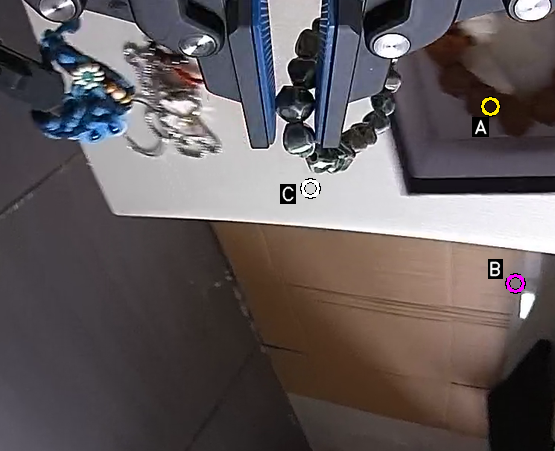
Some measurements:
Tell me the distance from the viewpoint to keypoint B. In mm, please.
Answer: 780 mm
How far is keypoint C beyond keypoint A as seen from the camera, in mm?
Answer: 108 mm
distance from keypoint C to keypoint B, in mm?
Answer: 651 mm
